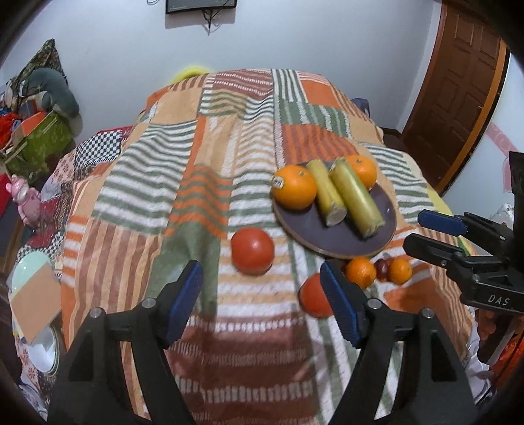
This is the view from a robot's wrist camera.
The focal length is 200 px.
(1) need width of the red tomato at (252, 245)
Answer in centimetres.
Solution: 4.4 centimetres
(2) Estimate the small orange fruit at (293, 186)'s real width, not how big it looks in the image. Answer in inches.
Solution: 2.3 inches
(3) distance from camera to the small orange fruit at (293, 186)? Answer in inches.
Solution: 9.7 inches
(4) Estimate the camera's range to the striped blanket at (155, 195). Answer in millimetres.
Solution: 267 millimetres
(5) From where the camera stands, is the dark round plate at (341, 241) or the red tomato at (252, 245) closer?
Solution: the red tomato
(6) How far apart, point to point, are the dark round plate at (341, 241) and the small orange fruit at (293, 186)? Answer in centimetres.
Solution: 9.4 centimetres
